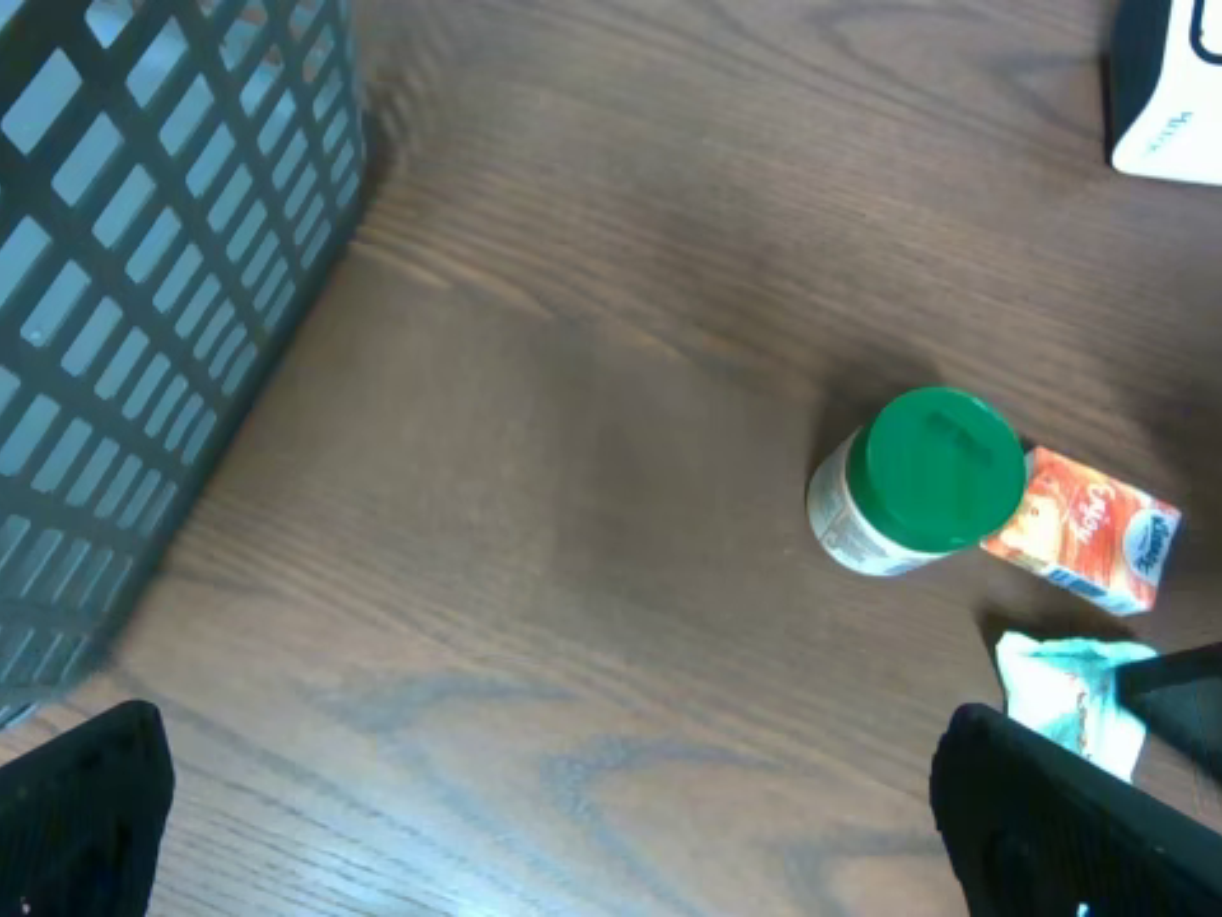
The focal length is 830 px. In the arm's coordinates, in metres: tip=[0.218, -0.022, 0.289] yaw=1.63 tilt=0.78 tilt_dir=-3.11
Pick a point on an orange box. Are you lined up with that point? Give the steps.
Orange box: at (1090, 531)
Where the gripper would land if lowered vertically: (522, 740)
Offset right in the picture ≈ 0.260 m
Offset up in the picture ≈ 0.093 m
Picture right, in the arm's axes = (cos(yaw), sin(yaw)) = (cos(1.63), sin(1.63)) = (-0.059, 0.998)
Picture up, in the arm's axes = (-sin(yaw), cos(yaw)) = (-0.998, -0.059)
Move = offset right · picture right + offset up · picture up = 0.260 · (-0.059, 0.998) + 0.093 · (-0.998, -0.059) = (-0.108, 0.254) m
Goal = tip + move = (0.218, -0.022) + (-0.108, 0.254) = (0.110, 0.232) m
Length of the move = √((-0.108)² + 0.254²) = 0.276 m
Lined up (within 0.02 m)? 0.276 ≥ 0.02, so no
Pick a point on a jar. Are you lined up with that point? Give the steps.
Jar: at (915, 487)
Where the gripper would land if lowered vertically: (522, 740)
Offset right in the picture ≈ 0.155 m
Offset up in the picture ≈ 0.097 m
Picture right, in the arm's axes = (cos(yaw), sin(yaw)) = (cos(1.63), sin(1.63)) = (-0.059, 0.998)
Picture up, in the arm's axes = (-sin(yaw), cos(yaw)) = (-0.998, -0.059)
Move = offset right · picture right + offset up · picture up = 0.155 · (-0.059, 0.998) + 0.097 · (-0.998, -0.059) = (-0.106, 0.149) m
Goal = tip + move = (0.218, -0.022) + (-0.106, 0.149) = (0.112, 0.127) m
Length of the move = √((-0.106)² + 0.149²) = 0.183 m
Lined up (within 0.02 m)? 0.183 ≥ 0.02, so no
